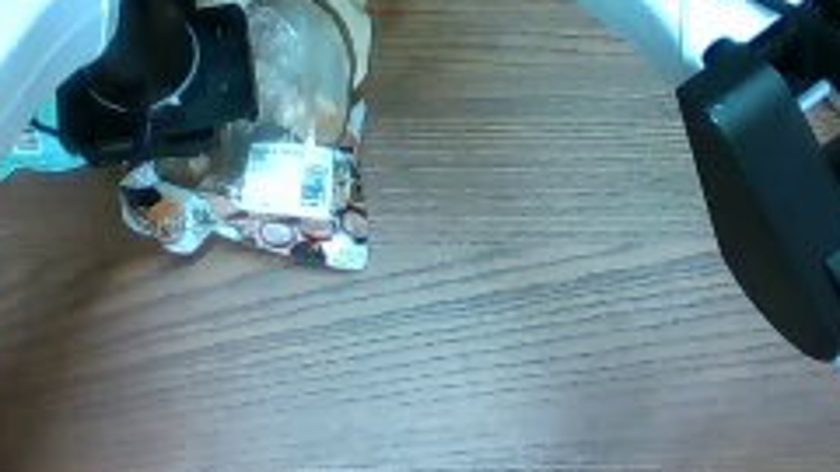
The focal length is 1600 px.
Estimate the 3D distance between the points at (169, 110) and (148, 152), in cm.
3.5
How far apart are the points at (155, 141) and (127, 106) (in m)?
0.04
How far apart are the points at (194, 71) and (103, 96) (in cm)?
4.8
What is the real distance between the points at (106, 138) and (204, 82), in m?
0.06
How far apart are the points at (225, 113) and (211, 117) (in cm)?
0.7
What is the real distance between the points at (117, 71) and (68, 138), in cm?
8.1
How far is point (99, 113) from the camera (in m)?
0.81
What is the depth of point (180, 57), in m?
0.77
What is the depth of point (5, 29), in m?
0.55
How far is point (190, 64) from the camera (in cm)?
78.6
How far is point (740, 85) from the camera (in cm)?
52.5
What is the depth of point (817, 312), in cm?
54.7
